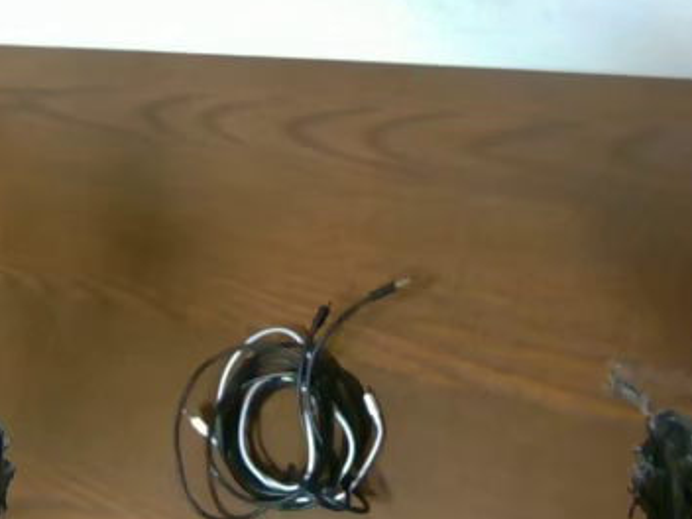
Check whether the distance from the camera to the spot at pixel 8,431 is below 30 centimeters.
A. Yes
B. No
B
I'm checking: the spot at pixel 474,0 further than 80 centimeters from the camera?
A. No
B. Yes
A
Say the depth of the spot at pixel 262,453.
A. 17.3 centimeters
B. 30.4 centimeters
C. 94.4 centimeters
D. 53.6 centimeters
D
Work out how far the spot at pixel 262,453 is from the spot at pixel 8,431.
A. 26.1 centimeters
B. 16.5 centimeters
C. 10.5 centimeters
A
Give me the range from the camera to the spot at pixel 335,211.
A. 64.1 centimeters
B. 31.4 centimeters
A
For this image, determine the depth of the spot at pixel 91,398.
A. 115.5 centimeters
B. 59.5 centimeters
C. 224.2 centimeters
B
